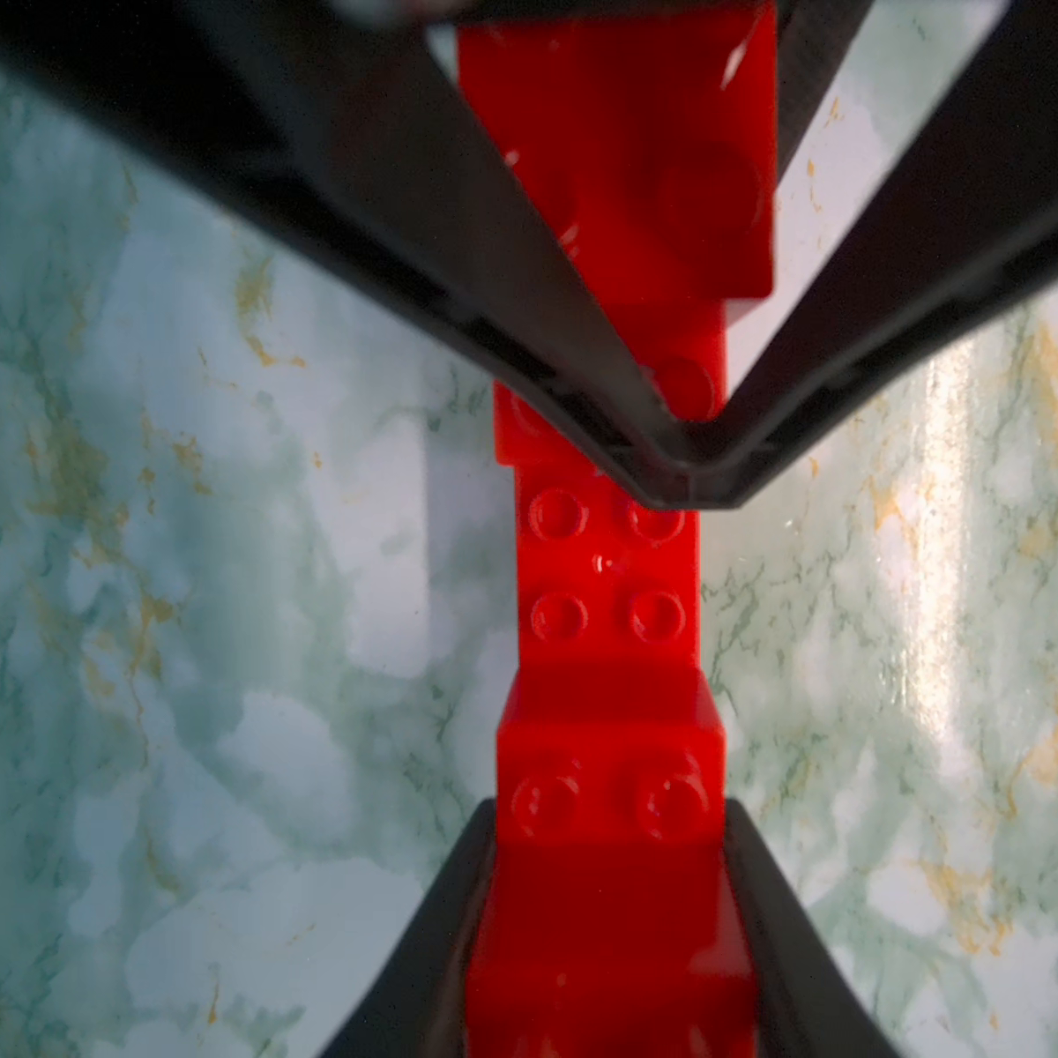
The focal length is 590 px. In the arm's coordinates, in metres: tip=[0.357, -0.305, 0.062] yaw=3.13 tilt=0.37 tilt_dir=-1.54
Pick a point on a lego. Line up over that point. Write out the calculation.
Lego: pixel (603, 566)
Spot straight below the gripper: (598, 832)
Gap right in the image: about 0.001 m
Gap up in the image: about 0.041 m
Image right, in the arm's axes = (cos(yaw), sin(yaw)) = (cos(3.13), sin(3.13)) = (-1.000, 0.012)
Image up, in the arm's axes = (-sin(yaw), cos(yaw)) = (-0.012, -1.000)
Move = gap right * image right + gap up * image up = 0.001 * (-1.000, 0.012) + 0.041 * (-0.012, -1.000) = (-0.001, -0.041) m
New position = tip + move = (0.357, -0.305) + (-0.001, -0.041) = (0.356, -0.346) m
Distance to move = sqrt((-0.001)^2 + (-0.041)^2) = 0.041 m
Lined up already (within 0.02 m)? 0.041 >= 0.02, so no
